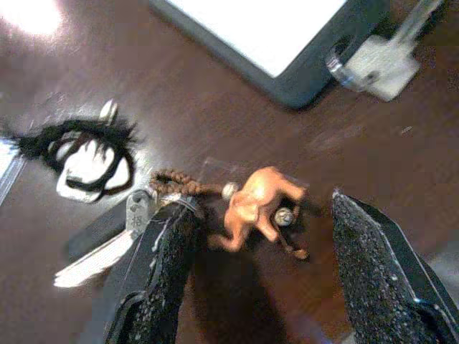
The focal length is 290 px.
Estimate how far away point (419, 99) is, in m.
0.112
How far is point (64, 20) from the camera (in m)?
0.167
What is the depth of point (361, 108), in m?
0.115
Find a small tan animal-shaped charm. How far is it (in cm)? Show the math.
Pixel: (254, 204)
Opposite edges: (234, 251), (282, 174)
Apparent size = √((282 − 234)² + (251 − 174)²) = 91 px
Real size ≈ 3.4 cm
Depth = focal length × real size ÷ apparent size = 290 × 3.4 ÷ 91 = 10.8 cm
